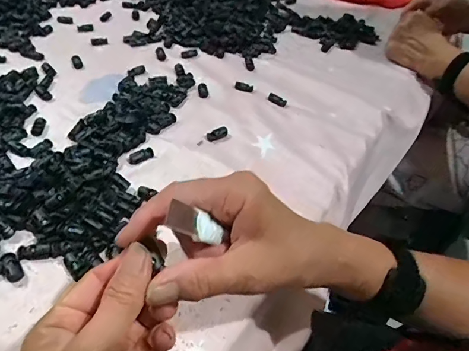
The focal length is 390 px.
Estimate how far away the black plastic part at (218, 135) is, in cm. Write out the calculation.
Edge pixels: (206, 139), (227, 130)
True size ≈ 3.0 cm
Size in pixels = √((227 - 206)² + (139 - 130)²) = 23 px
Depth = focal length × true size / size in pixels = 390 × 3.0 / 23 = 50.9 cm
